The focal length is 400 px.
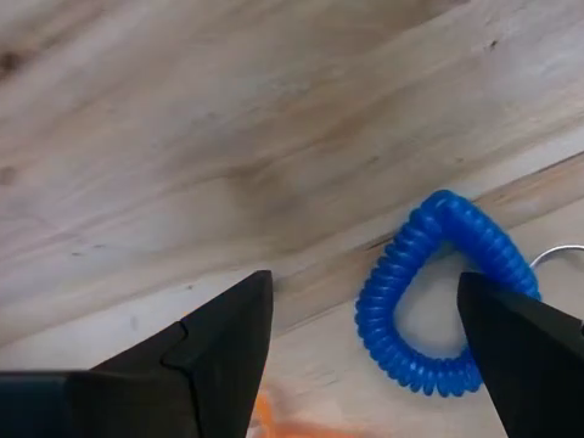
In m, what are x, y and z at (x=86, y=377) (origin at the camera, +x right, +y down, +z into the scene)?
(-0.019, 0.015, 0.039)

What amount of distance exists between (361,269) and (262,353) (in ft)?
0.112

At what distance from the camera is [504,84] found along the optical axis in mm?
88

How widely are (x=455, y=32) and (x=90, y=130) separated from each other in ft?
0.301

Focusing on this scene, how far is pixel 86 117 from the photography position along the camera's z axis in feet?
0.339

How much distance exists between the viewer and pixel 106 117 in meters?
0.103

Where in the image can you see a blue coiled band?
(434,303)

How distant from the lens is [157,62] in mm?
97

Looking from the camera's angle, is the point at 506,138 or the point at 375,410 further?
the point at 375,410

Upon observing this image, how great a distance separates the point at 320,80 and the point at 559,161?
0.062m

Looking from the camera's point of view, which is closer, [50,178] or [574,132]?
[574,132]

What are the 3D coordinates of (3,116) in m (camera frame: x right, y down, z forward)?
(-0.073, -0.026, 0.106)

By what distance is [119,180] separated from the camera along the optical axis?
0.108m

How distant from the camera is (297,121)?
0.097 meters

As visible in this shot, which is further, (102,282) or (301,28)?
(102,282)

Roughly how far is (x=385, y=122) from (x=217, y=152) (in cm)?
4.2

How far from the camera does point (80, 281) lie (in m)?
0.119

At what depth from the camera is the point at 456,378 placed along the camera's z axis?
105 millimetres
